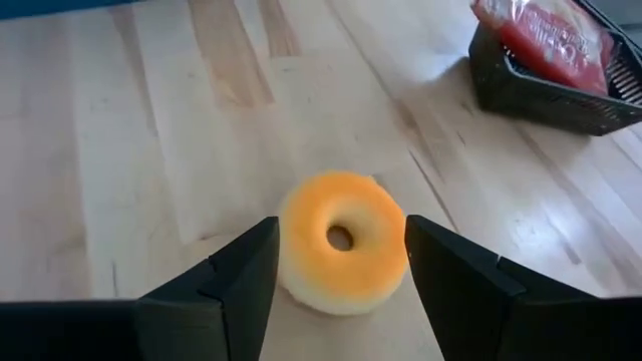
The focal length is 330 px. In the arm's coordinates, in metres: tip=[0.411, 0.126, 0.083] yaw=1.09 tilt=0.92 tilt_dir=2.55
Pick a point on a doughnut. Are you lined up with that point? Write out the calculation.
Doughnut: at (342, 281)
Spot straight below the gripper: (321, 283)
Offset right in the picture ≈ 0.010 m
Offset up in the picture ≈ 0.002 m
Picture right, in the arm's axes = (cos(yaw), sin(yaw)) = (cos(1.09), sin(1.09)) = (0.462, 0.887)
Picture up, in the arm's axes = (-sin(yaw), cos(yaw)) = (-0.887, 0.462)
Move = offset right · picture right + offset up · picture up = 0.010 · (0.462, 0.887) + 0.002 · (-0.887, 0.462) = (0.003, 0.010) m
New position = tip + move = (0.411, 0.126) + (0.003, 0.010) = (0.414, 0.136) m
Length of the move = √(0.003² + 0.010²) = 0.010 m
Lined up (within 0.02 m)? 0.010 < 0.02, so yes
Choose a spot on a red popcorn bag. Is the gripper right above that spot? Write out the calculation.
Red popcorn bag: at (560, 44)
Spot straight below the gripper: (321, 283)
Offset right in the picture ≈ 0.199 m
Offset up in the picture ≈ 0.200 m
Picture right, in the arm's axes = (cos(yaw), sin(yaw)) = (cos(1.09), sin(1.09)) = (0.462, 0.887)
Picture up, in the arm's axes = (-sin(yaw), cos(yaw)) = (-0.887, 0.462)
Move = offset right · picture right + offset up · picture up = 0.199 · (0.462, 0.887) + 0.200 · (-0.887, 0.462) = (-0.085, 0.269) m
New position = tip + move = (0.411, 0.126) + (-0.085, 0.269) = (0.326, 0.395) m
Length of the move = √((-0.085)² + 0.269²) = 0.282 m
Lined up (within 0.02 m)? 0.282 ≥ 0.02, so no
